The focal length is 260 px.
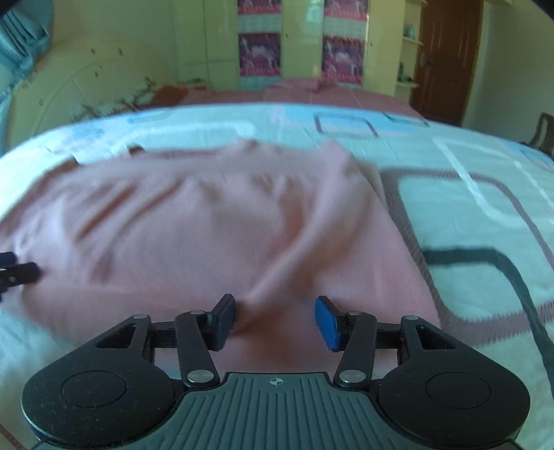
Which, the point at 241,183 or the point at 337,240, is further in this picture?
the point at 241,183

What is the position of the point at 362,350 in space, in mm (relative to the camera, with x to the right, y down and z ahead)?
(25, 33, 69)

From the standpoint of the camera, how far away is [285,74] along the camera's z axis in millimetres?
2034

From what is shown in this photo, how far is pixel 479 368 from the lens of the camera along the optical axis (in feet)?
0.16

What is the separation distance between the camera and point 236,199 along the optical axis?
229 millimetres

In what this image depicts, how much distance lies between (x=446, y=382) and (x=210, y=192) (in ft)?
0.75

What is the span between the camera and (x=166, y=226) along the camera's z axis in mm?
194

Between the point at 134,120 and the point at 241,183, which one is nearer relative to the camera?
the point at 241,183

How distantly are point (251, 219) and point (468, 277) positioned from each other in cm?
20.3

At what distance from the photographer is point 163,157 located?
0.31m

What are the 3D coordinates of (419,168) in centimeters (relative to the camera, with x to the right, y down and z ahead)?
(20.0, -10.0, 31.4)

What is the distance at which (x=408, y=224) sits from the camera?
24.0 centimetres

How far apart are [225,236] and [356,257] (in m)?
0.10

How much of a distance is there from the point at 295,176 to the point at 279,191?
0.04m

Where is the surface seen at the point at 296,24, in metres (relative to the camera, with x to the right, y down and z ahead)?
(0.170, -1.888, 1.679)

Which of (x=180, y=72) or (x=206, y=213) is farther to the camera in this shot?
(x=180, y=72)

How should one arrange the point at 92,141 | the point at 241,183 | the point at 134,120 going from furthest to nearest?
the point at 134,120 > the point at 92,141 > the point at 241,183

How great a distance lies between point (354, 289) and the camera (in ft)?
0.51

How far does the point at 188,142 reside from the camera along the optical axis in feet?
1.20

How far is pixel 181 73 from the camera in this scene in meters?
2.04

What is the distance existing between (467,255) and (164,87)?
1.94m

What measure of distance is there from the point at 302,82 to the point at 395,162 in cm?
155.5

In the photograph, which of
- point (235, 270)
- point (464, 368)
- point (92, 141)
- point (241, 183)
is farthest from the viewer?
point (92, 141)
